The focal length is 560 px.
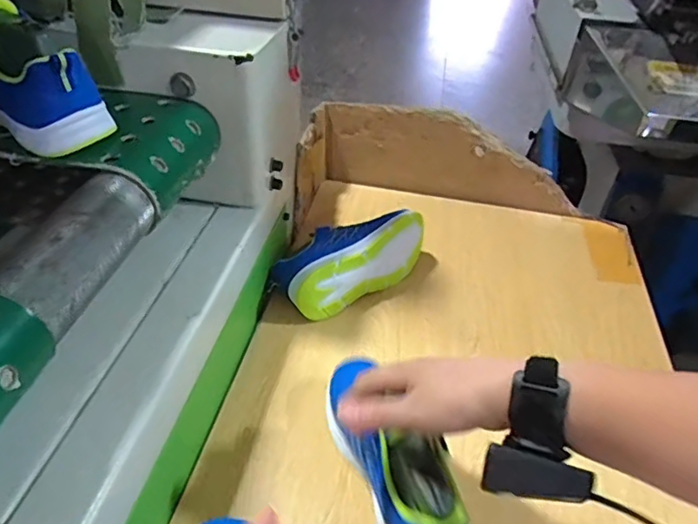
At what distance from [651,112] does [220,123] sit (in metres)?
0.671

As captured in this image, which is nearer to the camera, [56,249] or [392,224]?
[56,249]

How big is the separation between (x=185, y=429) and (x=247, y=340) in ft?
0.427

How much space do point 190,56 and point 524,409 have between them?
1.343 feet

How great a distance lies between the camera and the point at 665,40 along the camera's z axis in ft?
2.785

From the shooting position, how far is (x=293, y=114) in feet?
2.203

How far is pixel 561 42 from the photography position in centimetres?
102.6

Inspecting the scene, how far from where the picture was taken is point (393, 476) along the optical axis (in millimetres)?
439

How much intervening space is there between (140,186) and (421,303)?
1.250 ft

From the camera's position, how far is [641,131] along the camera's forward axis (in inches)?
35.47

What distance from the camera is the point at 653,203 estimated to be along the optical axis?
1.135 metres

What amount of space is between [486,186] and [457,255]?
0.540ft

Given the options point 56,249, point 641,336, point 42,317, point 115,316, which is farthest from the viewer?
point 641,336

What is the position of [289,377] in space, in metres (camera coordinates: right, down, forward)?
(-0.064, 0.124, 0.596)

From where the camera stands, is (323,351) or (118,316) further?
(323,351)

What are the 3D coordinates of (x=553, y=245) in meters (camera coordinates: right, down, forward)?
(0.290, -0.023, 0.789)

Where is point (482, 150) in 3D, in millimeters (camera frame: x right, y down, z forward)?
(202, -169, 842)

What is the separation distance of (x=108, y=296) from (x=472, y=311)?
413 millimetres

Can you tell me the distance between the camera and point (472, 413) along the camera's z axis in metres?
0.389

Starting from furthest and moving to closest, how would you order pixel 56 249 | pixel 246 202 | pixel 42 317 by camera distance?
pixel 246 202 → pixel 56 249 → pixel 42 317

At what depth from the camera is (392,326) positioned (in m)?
0.656

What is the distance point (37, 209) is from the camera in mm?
498

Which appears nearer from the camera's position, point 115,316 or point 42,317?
point 42,317
